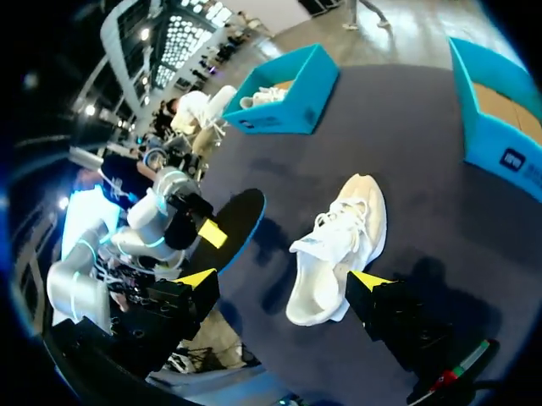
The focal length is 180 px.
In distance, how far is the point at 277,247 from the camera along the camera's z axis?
44.2 cm

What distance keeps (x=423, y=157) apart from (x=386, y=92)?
227 mm

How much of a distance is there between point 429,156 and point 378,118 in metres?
0.16

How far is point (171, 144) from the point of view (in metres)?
2.77

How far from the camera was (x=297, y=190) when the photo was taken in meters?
0.45

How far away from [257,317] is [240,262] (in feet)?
0.57

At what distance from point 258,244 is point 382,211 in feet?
1.09

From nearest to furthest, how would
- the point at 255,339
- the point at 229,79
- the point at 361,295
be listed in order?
the point at 361,295 → the point at 255,339 → the point at 229,79

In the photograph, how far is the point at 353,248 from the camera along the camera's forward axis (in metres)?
0.23

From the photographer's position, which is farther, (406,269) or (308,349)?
(308,349)

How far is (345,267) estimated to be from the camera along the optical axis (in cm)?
22.9

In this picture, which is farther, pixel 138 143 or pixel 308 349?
pixel 138 143

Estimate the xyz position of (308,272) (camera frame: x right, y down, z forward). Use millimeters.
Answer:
(44, 112, 290)

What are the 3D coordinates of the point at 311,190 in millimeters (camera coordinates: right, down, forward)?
(69, -42, 427)

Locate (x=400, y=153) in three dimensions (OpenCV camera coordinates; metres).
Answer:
(0.250, -0.115, 0.304)

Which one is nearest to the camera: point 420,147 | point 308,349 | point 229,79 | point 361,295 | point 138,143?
point 361,295

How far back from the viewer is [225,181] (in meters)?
0.70

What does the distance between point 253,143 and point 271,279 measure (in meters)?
0.50

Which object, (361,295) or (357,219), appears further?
(357,219)

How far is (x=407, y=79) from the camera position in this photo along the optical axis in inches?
12.12

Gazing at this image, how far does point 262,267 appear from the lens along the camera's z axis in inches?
17.79

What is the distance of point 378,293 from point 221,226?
0.750ft

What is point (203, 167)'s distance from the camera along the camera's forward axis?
9.345ft
